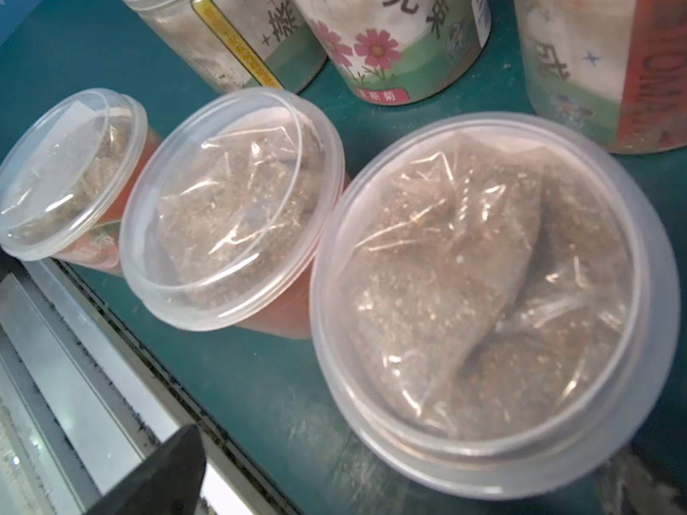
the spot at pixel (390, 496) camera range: 14.0 cm
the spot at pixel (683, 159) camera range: 13.2 cm
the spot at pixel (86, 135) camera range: 20.3 cm
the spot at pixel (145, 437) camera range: 19.8 cm
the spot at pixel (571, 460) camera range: 7.4 cm
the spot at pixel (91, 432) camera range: 21.4 cm
